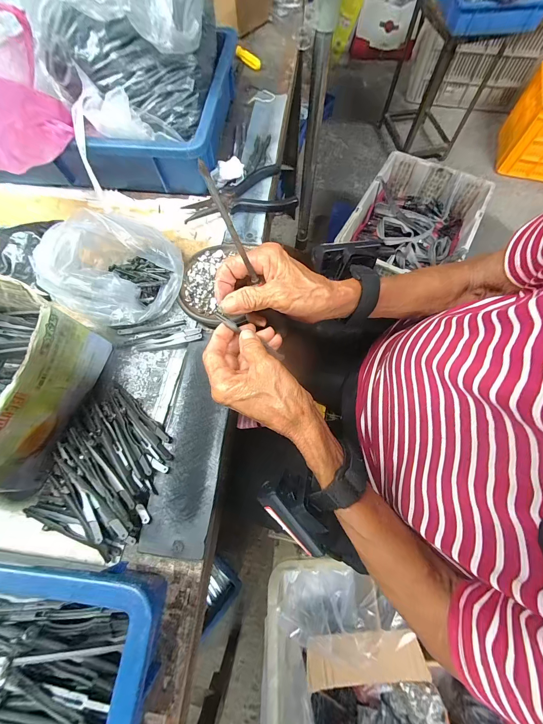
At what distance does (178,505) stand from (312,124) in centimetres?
90.5

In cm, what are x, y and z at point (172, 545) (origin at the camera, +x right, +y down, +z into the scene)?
(-8.6, 15.9, 24.1)

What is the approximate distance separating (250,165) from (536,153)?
1.494 meters

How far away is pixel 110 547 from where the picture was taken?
0.812 feet

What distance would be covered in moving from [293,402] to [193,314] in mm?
177

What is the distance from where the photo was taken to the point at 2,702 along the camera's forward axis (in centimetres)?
17.0

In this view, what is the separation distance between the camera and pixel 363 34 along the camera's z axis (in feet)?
5.099

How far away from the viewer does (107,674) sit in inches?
7.21

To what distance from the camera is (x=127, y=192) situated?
416 millimetres

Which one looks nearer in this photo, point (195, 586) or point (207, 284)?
point (195, 586)

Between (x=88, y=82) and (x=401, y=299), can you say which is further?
(x=88, y=82)

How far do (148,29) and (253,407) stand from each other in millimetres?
430

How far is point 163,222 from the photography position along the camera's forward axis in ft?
1.290

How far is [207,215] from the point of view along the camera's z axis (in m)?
0.385

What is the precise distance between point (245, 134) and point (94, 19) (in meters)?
0.210

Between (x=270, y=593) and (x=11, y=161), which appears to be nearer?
(x=11, y=161)

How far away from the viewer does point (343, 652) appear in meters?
0.539

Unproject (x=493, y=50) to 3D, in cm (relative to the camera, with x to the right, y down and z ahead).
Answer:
(97.8, -137.5, 122.5)

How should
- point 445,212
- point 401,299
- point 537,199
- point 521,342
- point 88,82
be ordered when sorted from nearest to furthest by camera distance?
point 521,342 → point 401,299 → point 88,82 → point 445,212 → point 537,199

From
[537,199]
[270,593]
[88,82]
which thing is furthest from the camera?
[537,199]

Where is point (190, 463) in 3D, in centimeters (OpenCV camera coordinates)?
(-7.8, 9.7, 26.7)

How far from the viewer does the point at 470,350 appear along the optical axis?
0.748 feet

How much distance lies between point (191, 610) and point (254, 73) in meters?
0.802
